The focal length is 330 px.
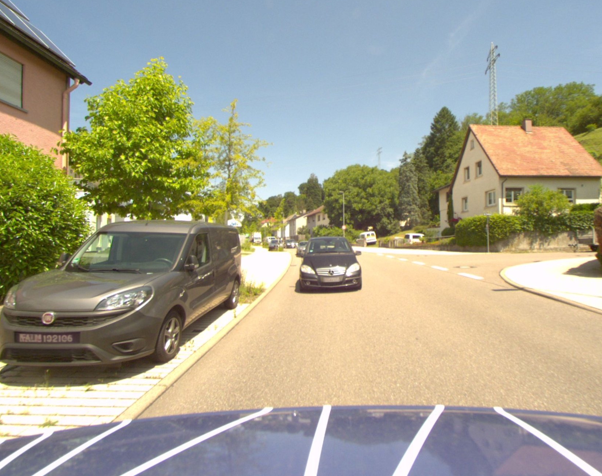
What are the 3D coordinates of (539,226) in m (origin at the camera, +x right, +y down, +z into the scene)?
(16.92, -0.82, 22.25)

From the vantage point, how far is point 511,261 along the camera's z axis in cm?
1689

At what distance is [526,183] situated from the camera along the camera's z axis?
24.7 meters

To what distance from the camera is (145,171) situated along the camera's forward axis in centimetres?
1063

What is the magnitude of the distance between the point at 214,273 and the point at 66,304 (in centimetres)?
244

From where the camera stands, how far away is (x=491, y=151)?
2619cm

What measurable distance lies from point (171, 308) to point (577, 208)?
3067cm

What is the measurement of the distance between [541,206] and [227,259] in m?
24.9

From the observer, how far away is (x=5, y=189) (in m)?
6.48

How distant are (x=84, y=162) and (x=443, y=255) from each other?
21660 millimetres

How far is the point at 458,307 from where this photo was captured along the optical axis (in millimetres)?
7284

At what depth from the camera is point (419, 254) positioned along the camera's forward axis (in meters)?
25.2

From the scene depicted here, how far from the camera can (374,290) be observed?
1006cm

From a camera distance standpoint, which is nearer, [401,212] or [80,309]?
[80,309]

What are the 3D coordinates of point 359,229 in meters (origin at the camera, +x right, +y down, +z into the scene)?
(10.90, -1.55, 60.46)

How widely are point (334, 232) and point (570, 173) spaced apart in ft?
116

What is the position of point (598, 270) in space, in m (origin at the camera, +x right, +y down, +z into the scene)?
(11.05, 1.20, 11.46)

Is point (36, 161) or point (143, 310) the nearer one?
point (143, 310)

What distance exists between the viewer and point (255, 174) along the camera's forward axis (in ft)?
31.8

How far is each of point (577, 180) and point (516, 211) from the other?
20.7 ft

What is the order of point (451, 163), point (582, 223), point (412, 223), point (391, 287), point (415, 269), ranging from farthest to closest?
1. point (451, 163)
2. point (412, 223)
3. point (582, 223)
4. point (415, 269)
5. point (391, 287)

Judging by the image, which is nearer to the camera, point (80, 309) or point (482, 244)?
point (80, 309)

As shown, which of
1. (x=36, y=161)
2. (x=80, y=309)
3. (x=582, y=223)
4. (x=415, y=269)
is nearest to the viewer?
(x=80, y=309)
